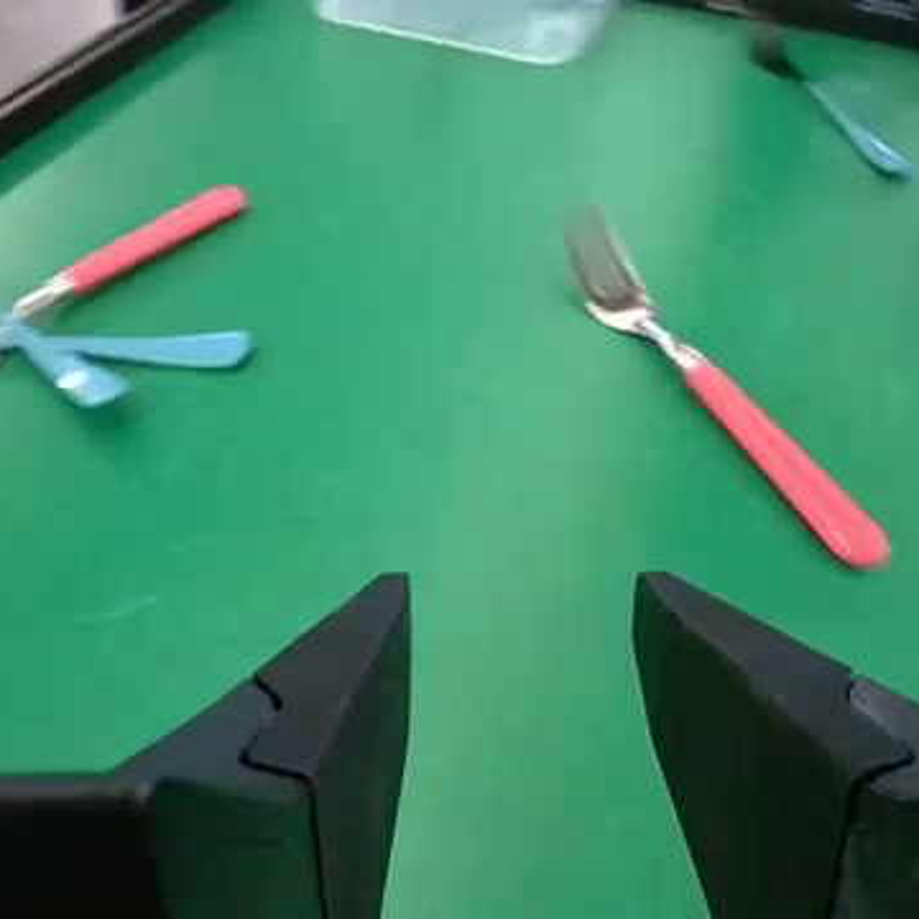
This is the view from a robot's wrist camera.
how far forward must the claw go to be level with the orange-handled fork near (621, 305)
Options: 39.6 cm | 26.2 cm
26.2 cm
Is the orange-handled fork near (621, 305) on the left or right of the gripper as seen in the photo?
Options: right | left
right
